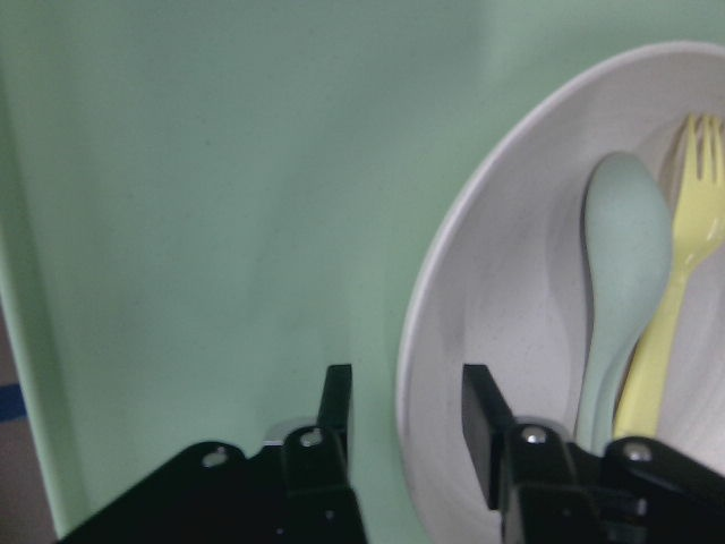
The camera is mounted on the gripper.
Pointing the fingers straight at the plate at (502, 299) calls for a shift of 0.036 m right and 0.019 m up.
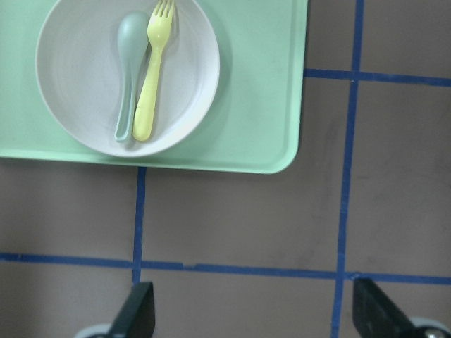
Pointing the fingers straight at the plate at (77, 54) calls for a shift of 0.184 m left and 0.166 m up.
